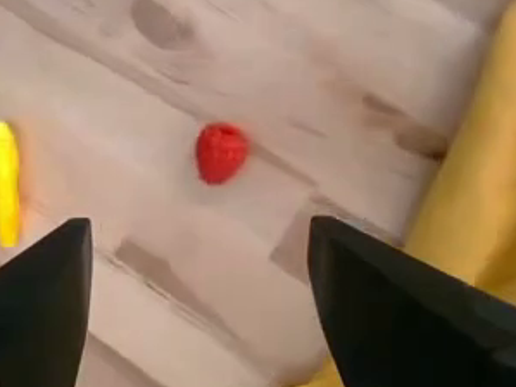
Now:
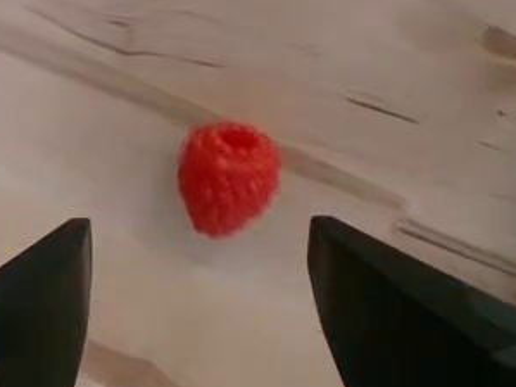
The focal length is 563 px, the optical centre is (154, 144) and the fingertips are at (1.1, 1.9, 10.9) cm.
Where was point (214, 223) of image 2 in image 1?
[210, 177]
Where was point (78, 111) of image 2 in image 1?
[148, 108]
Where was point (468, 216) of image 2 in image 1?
[352, 197]
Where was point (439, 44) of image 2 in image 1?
[340, 98]
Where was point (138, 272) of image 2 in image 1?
[167, 202]
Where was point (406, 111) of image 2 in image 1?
[320, 130]
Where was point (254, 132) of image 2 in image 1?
[238, 130]
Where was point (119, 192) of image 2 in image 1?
[164, 154]
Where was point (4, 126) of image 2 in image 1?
[109, 112]
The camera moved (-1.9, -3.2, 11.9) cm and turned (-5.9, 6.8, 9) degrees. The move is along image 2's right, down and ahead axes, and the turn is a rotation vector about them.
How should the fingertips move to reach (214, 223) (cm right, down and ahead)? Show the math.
Match in image 1: (210, 177)
Lens distortion: small
With the camera's turn undone = (210, 177) rotated by (5.9, -6.8, -9) degrees = (143, 115)
Parallax in y = 115 - 223 = -108 px
Pixels from centre = 115 - 144 = -29 px
Depth = (focal length · move down - pixels from centre · move ahead) / parallax = (563 · (-3.2) - (-29) · 11.9) / (-108) = (-1801.6 - (-345.1)) / (-108) = -1456.5 / (-108) = 13.5 cm
Right of the camera = (x - centre x) · depth / focal length = (214 - 154) · 13.5 / 563 = 1.4 cm
Down from the camera = (y - centre y) · depth / focal length = (223 - 144) · 13.5 / 563 = 1.9 cm
Offset = (right, down, depth) - fingertips = (1.4, 1.9, 13.5) - (1.1, 1.9, 10.9) = (0.3, 0.0, 2.6) cm
Between the fingers? no
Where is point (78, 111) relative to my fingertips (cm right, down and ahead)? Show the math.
Match in image 1: (148, 108)
Lens distortion: small
With the camera's turn undone = (148, 108) rotated by (5.9, -6.8, -9) degrees = (70, 56)
Parallax in y = 56 - 111 = -55 px
Pixels from centre = 56 - 144 = -88 px
Depth = (focal length · move down - pixels from centre · move ahead) / parallax = (563 · (-3.2) - (-88) · 11.9) / (-55) = (-1801.6 - (-1047.2)) / (-55) = -754.4 / (-55) = 13.7 cm
Right of the camera = (x - centre x) · depth / focal length = (78 - 154) · 13.7 / 563 = -1.8 cm
Down from the camera = (y - centre y) · depth / focal length = (111 - 144) · 13.7 / 563 = -0.8 cm
Offset = (right, down, depth) - fingertips = (-1.8, -0.8, 13.7) - (1.1, 1.9, 10.9) = (-2.9, -2.7, 2.8) cm
Between the fingers? no
